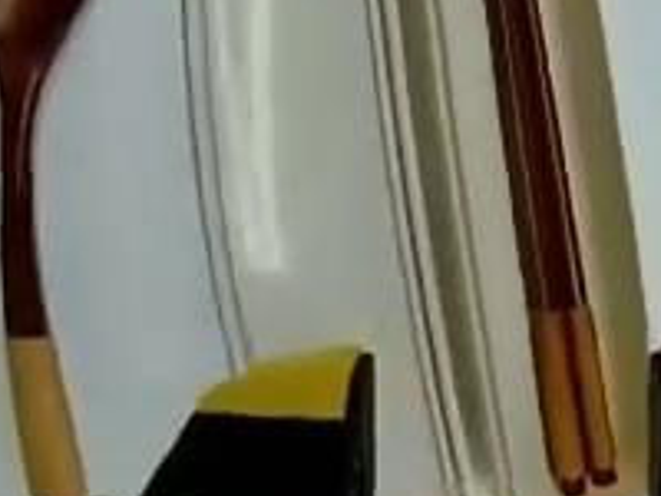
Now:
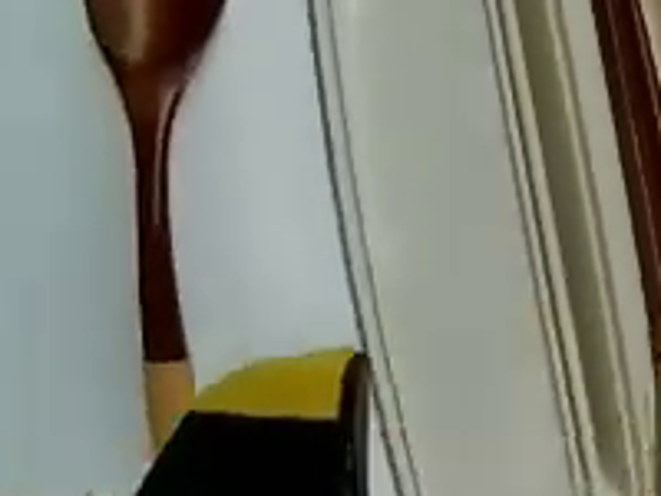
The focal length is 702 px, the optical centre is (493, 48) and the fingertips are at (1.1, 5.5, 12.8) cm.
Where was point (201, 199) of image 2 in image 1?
[65, 173]
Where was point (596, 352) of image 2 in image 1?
[464, 350]
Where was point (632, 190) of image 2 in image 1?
[515, 185]
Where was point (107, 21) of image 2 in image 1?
out of view
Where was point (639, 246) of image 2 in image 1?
[520, 243]
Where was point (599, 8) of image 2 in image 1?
out of view
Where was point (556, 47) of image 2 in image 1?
[432, 33]
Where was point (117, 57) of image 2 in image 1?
out of view
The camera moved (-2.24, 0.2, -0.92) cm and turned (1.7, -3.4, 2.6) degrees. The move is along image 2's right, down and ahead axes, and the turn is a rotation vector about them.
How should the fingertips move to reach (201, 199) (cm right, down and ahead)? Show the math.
Match in image 1: (65, 173)
Lens distortion: too large to triangulate
Estimated depth ≈ 16.4 cm
Right of the camera ≈ -7.4 cm
Down from the camera ≈ 3.8 cm
From the fingertips = (right, down, depth) - fingertips = (-7.4, 3.8, 16.4) - (1.1, 5.5, 12.8) = (-8.5, -1.7, 3.6) cm
Between the fingers? no
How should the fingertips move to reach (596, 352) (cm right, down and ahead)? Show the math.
Match in image 1: (464, 350)
Lens distortion: too large to triangulate
Estimated depth ≈ 18.7 cm
Right of the camera ≈ 3.0 cm
Down from the camera ≈ 8.8 cm
From the fingertips = (right, down, depth) - fingertips = (3.0, 8.8, 18.7) - (1.1, 5.5, 12.8) = (1.9, 3.3, 5.9) cm
Between the fingers? no
